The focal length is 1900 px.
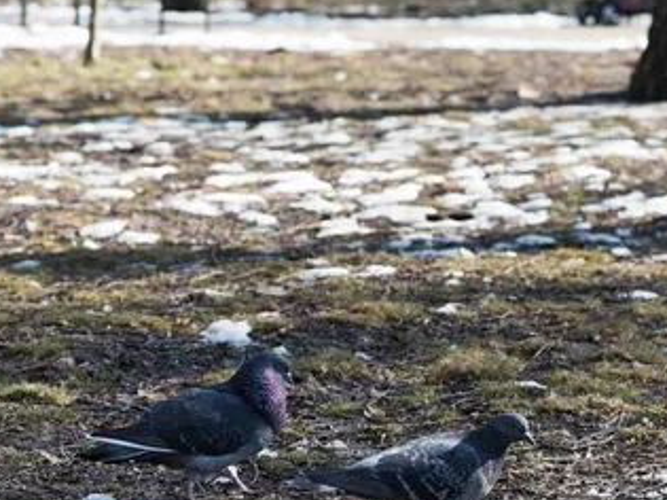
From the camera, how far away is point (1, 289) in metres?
7.07

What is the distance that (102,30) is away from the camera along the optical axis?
18.0 meters

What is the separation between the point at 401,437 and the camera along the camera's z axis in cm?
515

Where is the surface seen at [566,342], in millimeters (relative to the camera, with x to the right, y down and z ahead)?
(761, 301, 6188)

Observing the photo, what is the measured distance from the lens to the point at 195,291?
7019mm

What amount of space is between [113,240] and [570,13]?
15031 mm

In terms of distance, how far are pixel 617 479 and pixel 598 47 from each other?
40.5 feet

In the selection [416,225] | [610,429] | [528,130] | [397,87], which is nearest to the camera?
[610,429]

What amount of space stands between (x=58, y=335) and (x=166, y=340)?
0.36 m

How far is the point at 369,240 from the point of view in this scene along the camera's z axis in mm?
7978

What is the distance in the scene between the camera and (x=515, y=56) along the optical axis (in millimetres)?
16123

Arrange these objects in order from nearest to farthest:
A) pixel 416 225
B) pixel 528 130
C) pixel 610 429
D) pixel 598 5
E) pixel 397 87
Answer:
1. pixel 610 429
2. pixel 416 225
3. pixel 528 130
4. pixel 397 87
5. pixel 598 5

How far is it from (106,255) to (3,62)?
7.46m

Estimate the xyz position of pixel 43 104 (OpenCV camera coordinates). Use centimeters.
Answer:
(-187, -93, 1238)

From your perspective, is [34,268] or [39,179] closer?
[34,268]

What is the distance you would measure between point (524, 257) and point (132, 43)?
9.53 metres

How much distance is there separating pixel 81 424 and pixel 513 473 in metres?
1.25

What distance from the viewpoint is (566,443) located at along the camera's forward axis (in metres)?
5.09

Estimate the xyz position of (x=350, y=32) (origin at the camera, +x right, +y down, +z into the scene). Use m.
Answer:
(0.17, -2.14, 18.84)

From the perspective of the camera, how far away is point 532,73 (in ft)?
47.8

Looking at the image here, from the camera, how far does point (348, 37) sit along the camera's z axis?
18.2 meters

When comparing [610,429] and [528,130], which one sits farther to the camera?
[528,130]

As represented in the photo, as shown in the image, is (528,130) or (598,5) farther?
(598,5)
